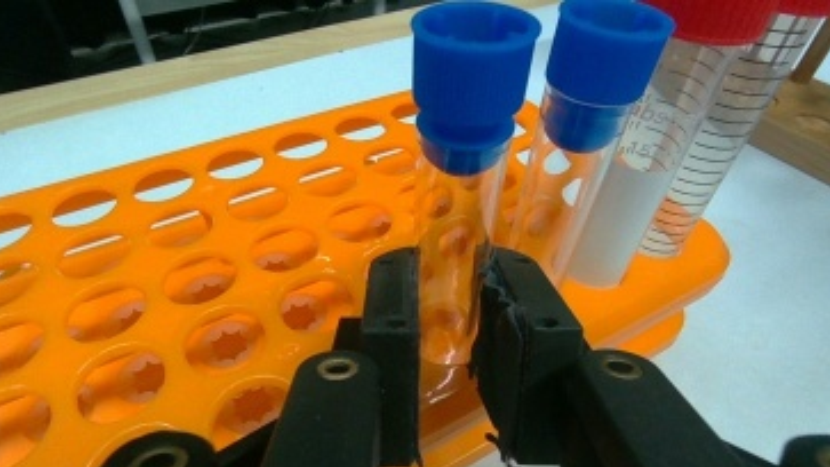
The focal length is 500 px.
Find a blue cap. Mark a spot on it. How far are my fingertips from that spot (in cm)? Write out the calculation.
Where the fingertips would meet: at (444, 309), depth ≈ 11.4 cm
Blue cap: at (492, 26), depth ≈ 6.1 cm
Ahead = object depth − fingertip depth = 6.1 − 11.4 = -5.3 cm
Right of the fingertips ≈ 0.2 cm
Down from the fingertips ≈ -3.8 cm
Distance = √(ahead² + right² + down²) = √((-5.3)² + 0.2² + (-3.8)²) = 6.5 cm
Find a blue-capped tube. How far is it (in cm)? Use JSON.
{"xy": [613, 33], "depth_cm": 6.7}
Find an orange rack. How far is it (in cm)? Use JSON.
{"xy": [138, 289], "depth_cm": 12.4}
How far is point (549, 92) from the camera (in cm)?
8.0
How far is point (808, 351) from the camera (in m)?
0.170
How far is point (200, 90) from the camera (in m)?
0.295
